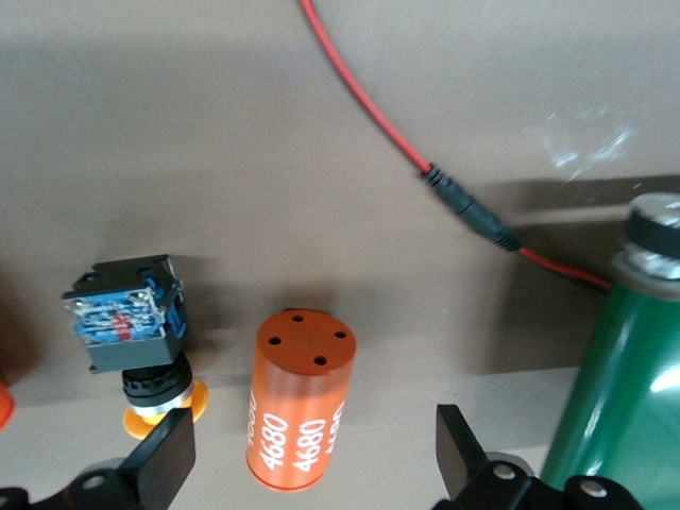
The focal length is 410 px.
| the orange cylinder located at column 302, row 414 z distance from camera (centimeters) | 17.9 |
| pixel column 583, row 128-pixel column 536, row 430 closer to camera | pixel column 583, row 128 |
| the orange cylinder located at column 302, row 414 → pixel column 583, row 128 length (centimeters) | 17.2 |
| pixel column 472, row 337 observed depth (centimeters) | 22.4 |
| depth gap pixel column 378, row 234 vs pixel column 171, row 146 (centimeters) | 2.9 |
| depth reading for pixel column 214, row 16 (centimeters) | 14.0 |
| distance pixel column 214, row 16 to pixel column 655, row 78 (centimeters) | 17.3 |
